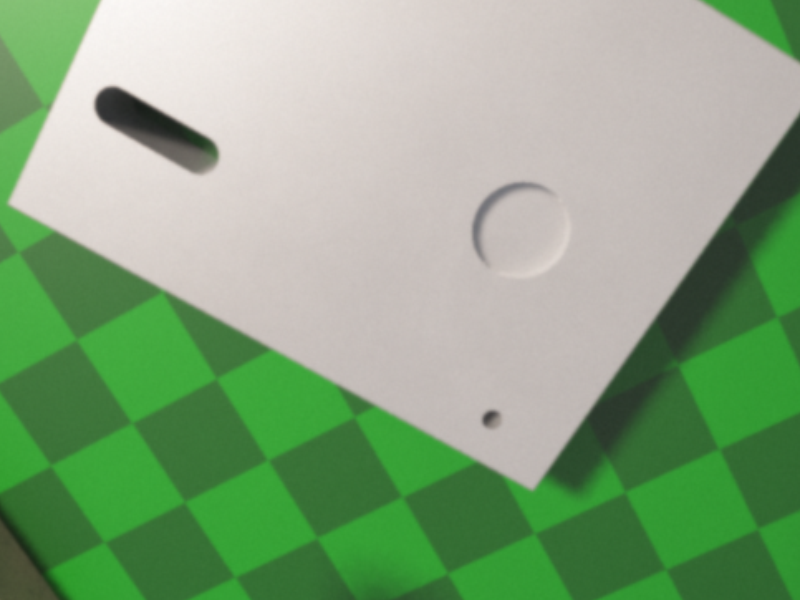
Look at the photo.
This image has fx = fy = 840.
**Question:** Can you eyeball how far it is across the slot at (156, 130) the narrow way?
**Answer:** 0.3 inches

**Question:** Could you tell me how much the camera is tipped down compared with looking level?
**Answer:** 74 degrees

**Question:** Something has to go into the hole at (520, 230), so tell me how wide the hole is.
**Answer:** 0.7 inches

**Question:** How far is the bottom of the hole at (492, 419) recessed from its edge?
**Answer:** 0.3 inches

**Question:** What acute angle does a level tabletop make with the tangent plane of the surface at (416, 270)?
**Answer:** 0 degrees

